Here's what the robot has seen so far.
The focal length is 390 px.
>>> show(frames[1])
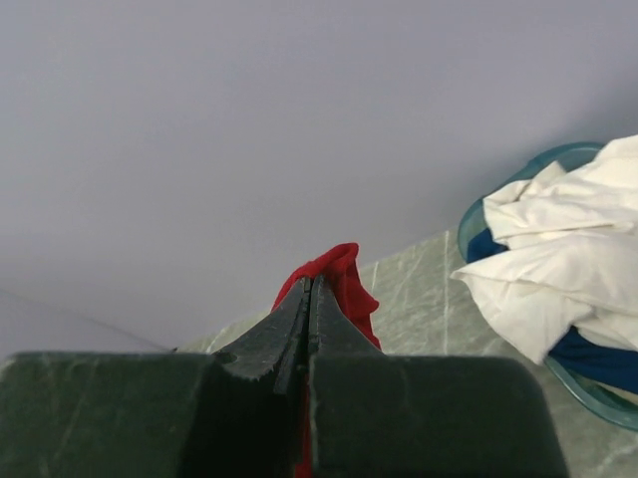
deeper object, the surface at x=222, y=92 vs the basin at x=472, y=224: The basin at x=472, y=224
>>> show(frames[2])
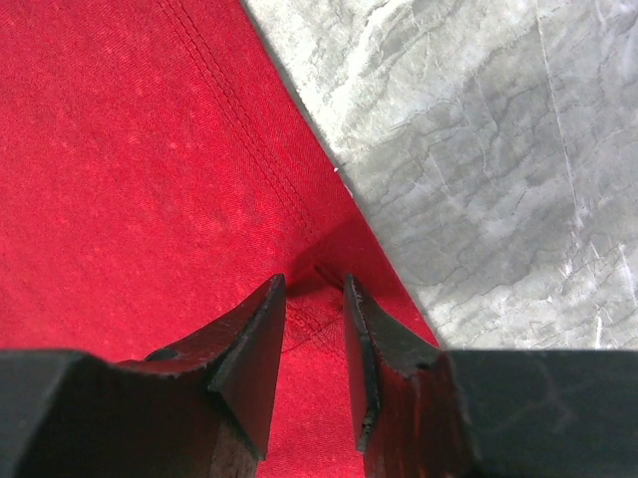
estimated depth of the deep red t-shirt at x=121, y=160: 6 inches
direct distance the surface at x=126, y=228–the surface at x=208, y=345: 4 inches
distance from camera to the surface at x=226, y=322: 4 inches
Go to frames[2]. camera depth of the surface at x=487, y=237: 5 inches
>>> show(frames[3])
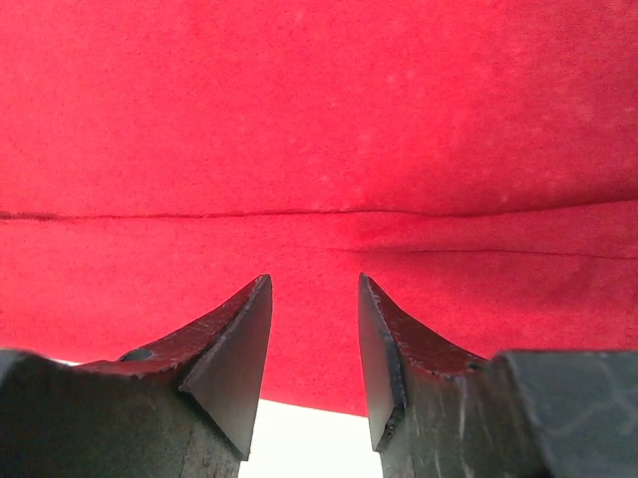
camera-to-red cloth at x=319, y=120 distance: 7 inches
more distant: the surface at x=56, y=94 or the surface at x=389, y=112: The surface at x=56, y=94
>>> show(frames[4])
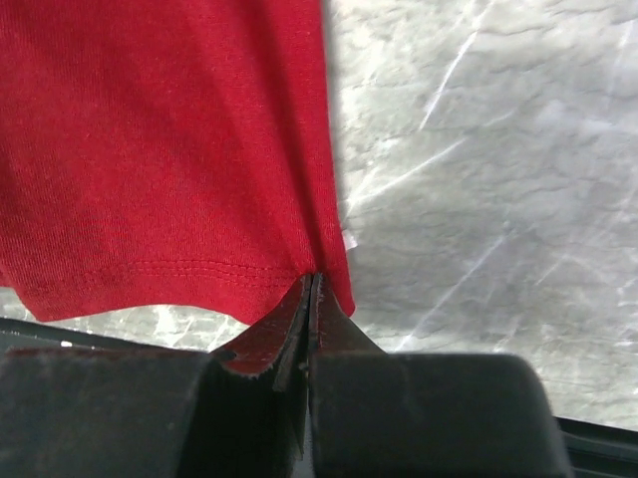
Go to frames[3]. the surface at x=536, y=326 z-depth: 7 inches
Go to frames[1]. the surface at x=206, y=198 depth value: 25 inches
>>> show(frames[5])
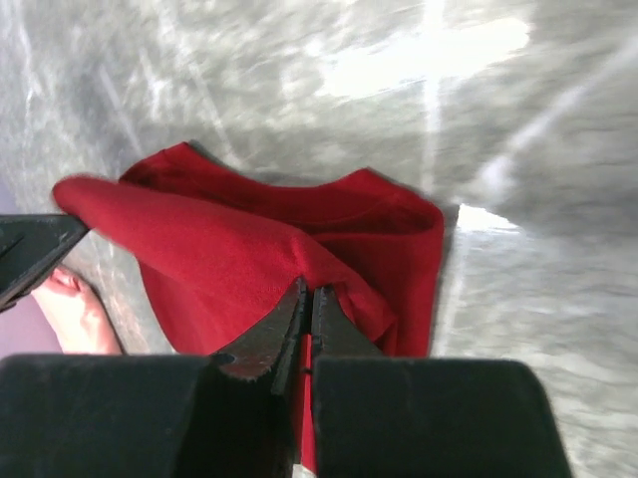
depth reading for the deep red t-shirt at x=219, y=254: 7 inches
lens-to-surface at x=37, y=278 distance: 11 inches
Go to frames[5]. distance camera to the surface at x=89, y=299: 21 inches
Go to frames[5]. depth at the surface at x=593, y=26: 5 inches
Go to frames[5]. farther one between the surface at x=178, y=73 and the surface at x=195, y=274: The surface at x=178, y=73
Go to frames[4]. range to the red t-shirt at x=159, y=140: 5 inches
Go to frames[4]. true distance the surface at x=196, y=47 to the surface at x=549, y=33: 4 inches
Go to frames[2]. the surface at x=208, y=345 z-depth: 3 inches
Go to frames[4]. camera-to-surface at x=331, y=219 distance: 6 inches
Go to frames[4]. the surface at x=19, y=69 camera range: 5 inches
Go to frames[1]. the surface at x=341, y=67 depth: 19 inches
